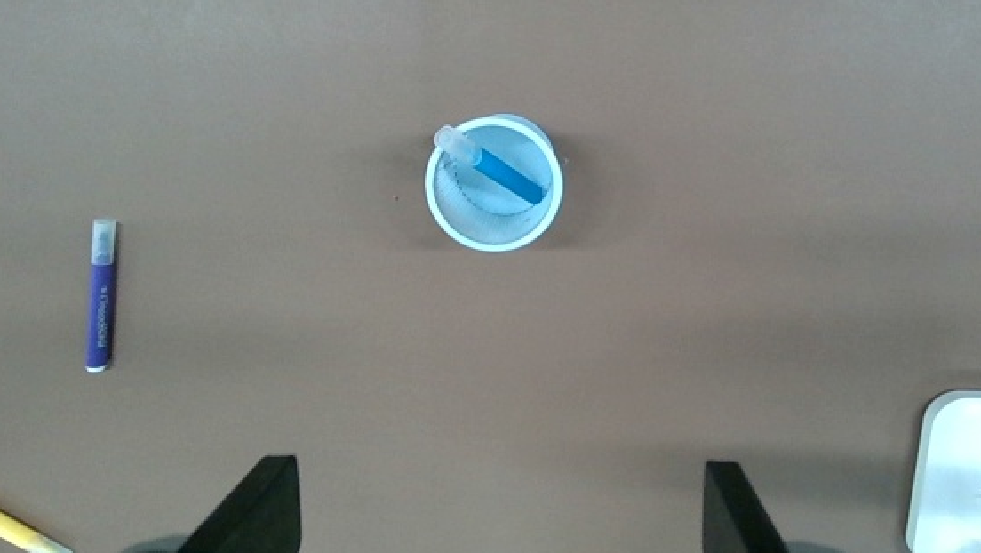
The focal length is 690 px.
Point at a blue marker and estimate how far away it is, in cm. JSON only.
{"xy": [100, 299], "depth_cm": 56.4}
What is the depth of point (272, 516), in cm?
13.7
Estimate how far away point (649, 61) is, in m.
0.53
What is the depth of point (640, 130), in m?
0.54
